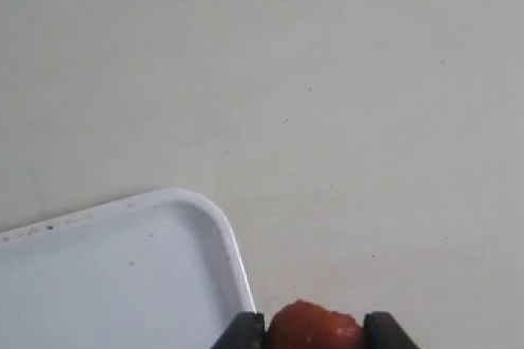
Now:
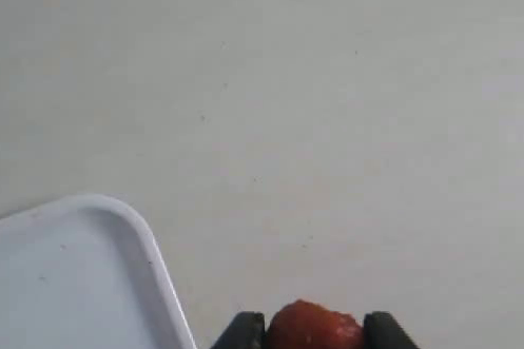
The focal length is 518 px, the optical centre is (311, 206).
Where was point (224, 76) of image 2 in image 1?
[311, 83]
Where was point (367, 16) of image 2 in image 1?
[458, 30]
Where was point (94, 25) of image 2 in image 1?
[194, 28]
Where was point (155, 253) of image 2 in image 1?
[234, 250]
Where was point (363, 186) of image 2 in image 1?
[438, 200]
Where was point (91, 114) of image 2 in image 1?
[185, 112]
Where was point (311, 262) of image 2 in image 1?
[380, 270]
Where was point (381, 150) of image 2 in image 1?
[459, 166]
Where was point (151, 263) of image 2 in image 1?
[230, 258]
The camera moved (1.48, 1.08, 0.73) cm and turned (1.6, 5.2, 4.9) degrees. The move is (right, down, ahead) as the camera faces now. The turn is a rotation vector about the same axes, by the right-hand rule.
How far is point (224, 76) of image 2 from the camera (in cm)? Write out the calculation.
Match in image 1: (311, 83)
Lens distortion: small
With the camera's turn undone = (311, 83) rotated by (-1.6, -5.2, -4.9) degrees = (254, 100)
Parallax in x = 254 - 224 = 30 px
Pixels from centre = 254 - 311 = -57 px
Depth = (focal length * move right - pixels from centre * move ahead) / parallax = (518 * 1.48 - (-57) * 0.73) / 30 = (766.64 - (-41.61)) / 30 = 808.25 / 30 = 26.9 cm
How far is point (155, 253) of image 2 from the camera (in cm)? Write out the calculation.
Match in image 1: (234, 250)
Lens distortion: small
With the camera's turn undone = (234, 250) rotated by (-1.6, -5.2, -4.9) degrees = (190, 274)
Parallax in x = 190 - 155 = 35 px
Pixels from centre = 190 - 311 = -121 px
Depth = (focal length * move right - pixels from centre * move ahead) / parallax = (518 * 1.48 - (-121) * 0.73) / 35 = (766.64 - (-88.33)) / 35 = 854.97 / 35 = 24.4 cm
